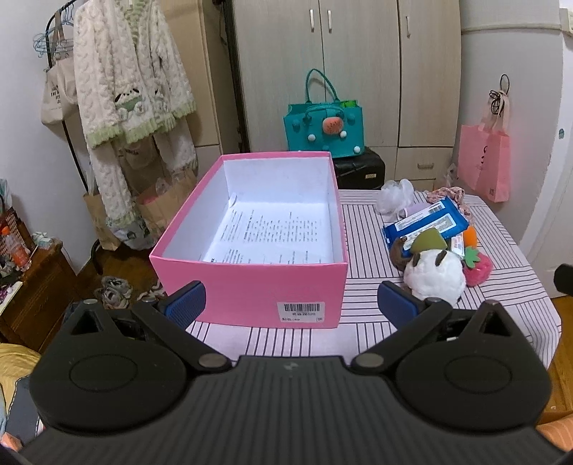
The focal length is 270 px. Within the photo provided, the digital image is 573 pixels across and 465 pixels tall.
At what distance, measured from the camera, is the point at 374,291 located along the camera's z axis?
1.099 feet

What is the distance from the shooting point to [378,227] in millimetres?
449

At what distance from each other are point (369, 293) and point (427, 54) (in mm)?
1152

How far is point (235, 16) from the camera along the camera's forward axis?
83.5cm

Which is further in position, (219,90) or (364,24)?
(219,90)

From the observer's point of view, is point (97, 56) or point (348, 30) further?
point (348, 30)

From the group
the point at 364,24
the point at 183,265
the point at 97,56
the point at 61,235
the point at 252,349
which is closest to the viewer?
the point at 183,265

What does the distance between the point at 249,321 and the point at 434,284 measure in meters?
0.22

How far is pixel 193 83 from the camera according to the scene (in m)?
1.08

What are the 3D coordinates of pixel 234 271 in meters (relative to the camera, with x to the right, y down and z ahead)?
(-0.051, 0.047, 0.242)

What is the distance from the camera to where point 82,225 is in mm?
1175

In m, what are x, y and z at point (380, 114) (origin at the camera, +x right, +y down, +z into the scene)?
(0.415, -0.480, 1.092)

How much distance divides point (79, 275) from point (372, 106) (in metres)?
1.75

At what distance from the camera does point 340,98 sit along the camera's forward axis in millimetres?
1052

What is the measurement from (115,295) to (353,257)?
3.988 ft

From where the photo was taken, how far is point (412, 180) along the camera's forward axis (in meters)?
1.29

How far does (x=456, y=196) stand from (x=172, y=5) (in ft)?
4.41

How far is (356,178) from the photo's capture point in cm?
102.2

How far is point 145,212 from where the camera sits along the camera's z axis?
104.6 centimetres

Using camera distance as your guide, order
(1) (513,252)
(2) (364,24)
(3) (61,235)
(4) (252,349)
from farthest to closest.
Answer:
(3) (61,235)
(2) (364,24)
(1) (513,252)
(4) (252,349)

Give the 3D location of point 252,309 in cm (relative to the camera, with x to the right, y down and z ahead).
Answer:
(-3.9, 9.6, 27.5)

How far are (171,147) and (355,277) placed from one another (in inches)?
43.59
